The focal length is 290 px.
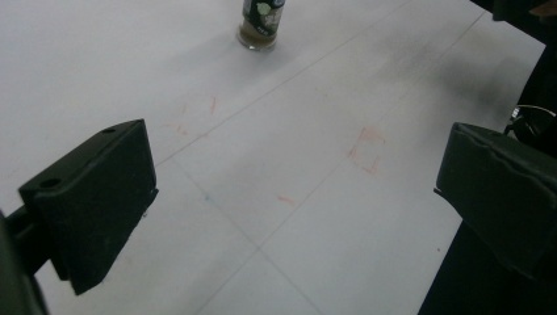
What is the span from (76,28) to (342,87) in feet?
0.822

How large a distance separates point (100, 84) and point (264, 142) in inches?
5.44

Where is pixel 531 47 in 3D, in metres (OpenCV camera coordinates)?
(0.400, -0.172, 0.444)

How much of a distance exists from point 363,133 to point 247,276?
16.3 cm

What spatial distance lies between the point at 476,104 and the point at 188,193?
0.337 meters

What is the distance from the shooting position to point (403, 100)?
0.303 metres

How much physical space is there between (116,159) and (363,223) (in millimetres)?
188

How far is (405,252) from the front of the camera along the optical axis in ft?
0.697

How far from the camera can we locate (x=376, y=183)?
23.9 centimetres

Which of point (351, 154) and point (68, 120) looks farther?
point (351, 154)

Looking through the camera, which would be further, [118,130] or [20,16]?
[20,16]

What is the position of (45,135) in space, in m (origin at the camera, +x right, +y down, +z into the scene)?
(-0.158, -0.014, 0.192)

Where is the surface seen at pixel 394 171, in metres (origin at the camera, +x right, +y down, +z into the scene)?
(0.104, 0.013, 0.250)

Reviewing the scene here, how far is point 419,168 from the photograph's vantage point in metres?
0.260

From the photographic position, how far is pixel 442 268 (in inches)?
8.35

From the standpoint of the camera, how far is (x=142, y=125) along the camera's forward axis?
0.081 meters

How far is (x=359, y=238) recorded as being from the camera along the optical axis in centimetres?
21.0

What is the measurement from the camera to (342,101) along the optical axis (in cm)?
28.0

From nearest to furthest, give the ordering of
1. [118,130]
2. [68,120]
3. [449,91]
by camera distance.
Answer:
1. [118,130]
2. [68,120]
3. [449,91]

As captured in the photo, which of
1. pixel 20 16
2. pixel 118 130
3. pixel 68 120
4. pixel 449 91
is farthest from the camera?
pixel 449 91

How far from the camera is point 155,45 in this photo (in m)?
0.261

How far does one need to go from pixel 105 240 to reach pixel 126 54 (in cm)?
23.1

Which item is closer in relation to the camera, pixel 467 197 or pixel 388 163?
pixel 467 197
